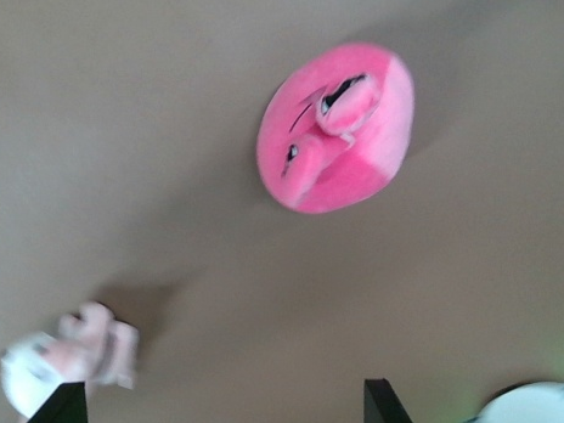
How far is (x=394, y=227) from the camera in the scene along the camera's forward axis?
624 millimetres

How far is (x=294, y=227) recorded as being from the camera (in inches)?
24.94

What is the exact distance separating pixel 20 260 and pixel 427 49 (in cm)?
62.9

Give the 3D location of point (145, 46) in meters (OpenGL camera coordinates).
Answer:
(-0.163, 0.196, -0.552)

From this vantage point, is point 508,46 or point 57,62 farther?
point 57,62

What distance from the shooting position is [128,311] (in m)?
0.707

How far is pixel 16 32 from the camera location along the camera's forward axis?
0.553 metres

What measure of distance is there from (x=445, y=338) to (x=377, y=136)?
0.382m

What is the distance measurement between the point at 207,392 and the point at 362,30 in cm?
58.8

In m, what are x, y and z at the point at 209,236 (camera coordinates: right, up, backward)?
(-0.100, -0.035, -0.647)

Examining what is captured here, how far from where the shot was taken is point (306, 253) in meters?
0.647

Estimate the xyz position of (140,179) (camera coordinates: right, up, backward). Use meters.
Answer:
(-0.189, 0.043, -0.620)

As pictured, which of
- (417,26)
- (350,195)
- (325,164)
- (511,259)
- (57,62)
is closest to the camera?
(325,164)

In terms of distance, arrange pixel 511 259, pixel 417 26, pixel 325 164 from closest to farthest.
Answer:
pixel 325 164
pixel 417 26
pixel 511 259

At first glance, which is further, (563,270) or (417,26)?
(563,270)

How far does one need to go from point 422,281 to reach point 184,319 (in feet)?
1.151

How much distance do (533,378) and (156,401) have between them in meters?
0.590

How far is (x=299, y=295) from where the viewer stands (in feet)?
2.215

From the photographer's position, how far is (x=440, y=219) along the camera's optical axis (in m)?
0.615

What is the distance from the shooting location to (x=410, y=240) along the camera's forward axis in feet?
2.066

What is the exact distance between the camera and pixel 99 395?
78.1cm

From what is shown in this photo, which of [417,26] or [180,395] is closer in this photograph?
[417,26]

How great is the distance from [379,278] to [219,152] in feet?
0.913
